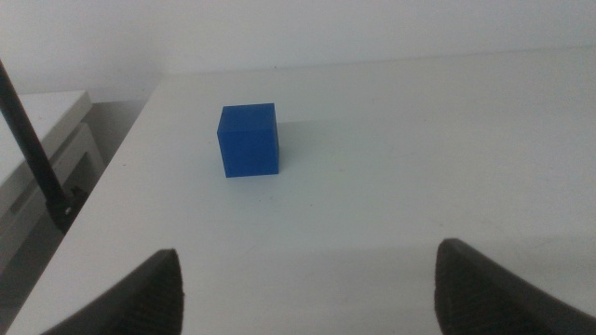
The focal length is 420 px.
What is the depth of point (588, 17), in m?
0.579
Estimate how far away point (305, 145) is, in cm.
43.9
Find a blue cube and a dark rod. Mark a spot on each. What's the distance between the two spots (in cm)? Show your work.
Blue cube: pixel (247, 129), depth ≈ 36.9 cm
Dark rod: pixel (13, 111), depth ≈ 37.5 cm
Offset across the image ≈ 20.8 cm
Depth offset = 37.5 - 36.9 = 0.6 cm
Distance = sqrt(offset across the image^2 + depth offset^2) = sqrt(20.8^2 + 0.6^2) = 20.8 cm
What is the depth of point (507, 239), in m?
0.307
